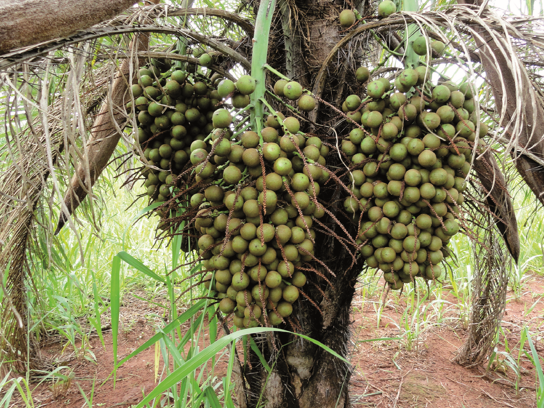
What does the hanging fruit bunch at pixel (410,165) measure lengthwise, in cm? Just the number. 60.1
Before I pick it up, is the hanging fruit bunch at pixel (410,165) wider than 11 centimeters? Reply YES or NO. YES
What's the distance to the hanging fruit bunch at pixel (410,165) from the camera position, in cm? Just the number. 100.1
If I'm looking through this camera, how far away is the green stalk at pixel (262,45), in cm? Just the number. 103.7
